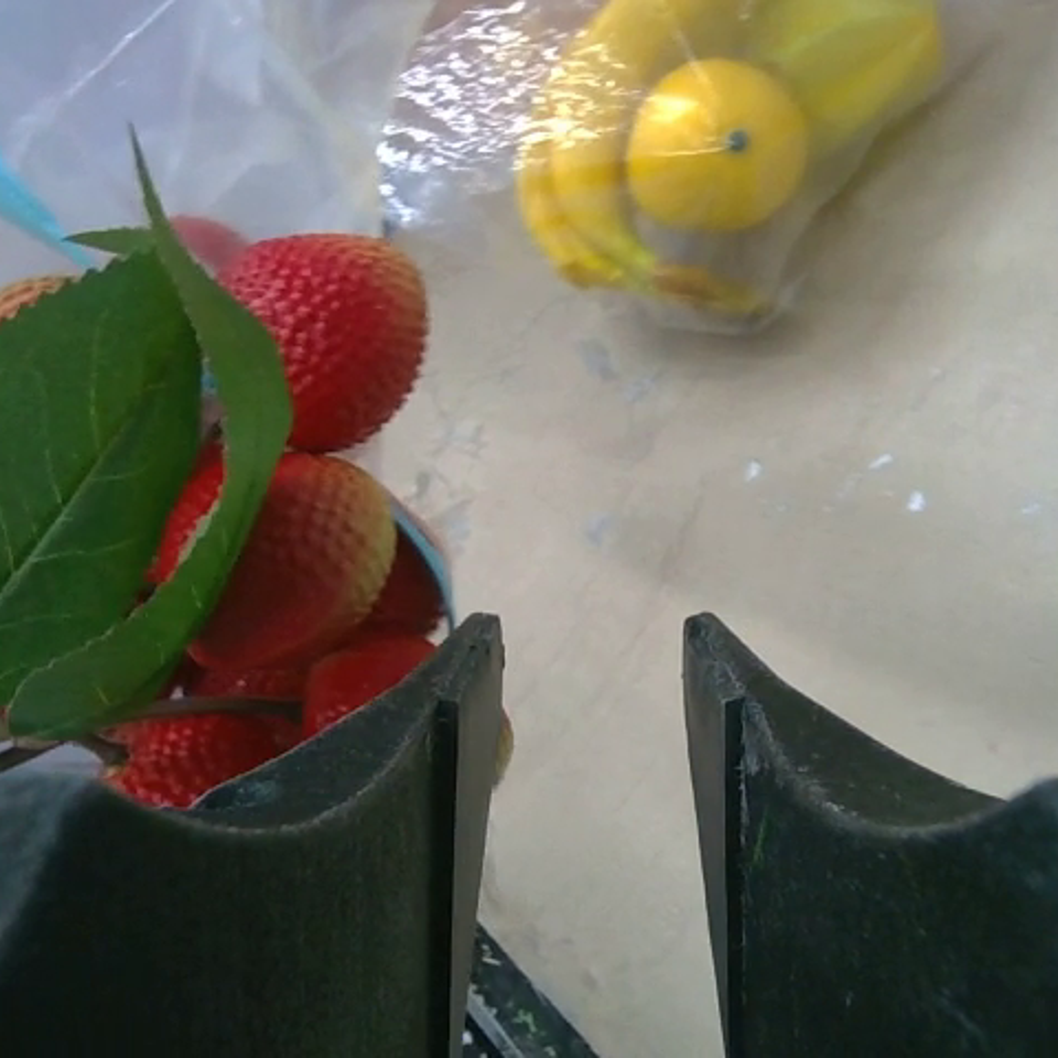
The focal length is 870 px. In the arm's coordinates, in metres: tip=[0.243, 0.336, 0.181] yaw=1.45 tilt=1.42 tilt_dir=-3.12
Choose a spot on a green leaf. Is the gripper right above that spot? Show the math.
Green leaf: pixel (34, 472)
Where the gripper would land: (979, 776)
Gap right in the picture ≈ -0.024 m
Gap up in the picture ≈ 0.006 m
Picture right, in the arm's axes = (cos(yaw), sin(yaw)) = (cos(1.45), sin(1.45)) = (0.121, 0.993)
Picture up, in the arm's axes = (-sin(yaw), cos(yaw)) = (-0.993, 0.121)
Move = gap right × picture right + gap up × picture up = -0.024 × (0.121, 0.993) + 0.006 × (-0.993, 0.121) = (-0.009, -0.023) m
Goal = tip + move = (0.243, 0.336) + (-0.009, -0.023) = (0.234, 0.313) m
Distance to move = √((-0.009)² + (-0.023)²) = 0.025 m
Lined up (within 0.02 m)? 0.025 ≥ 0.02, so no
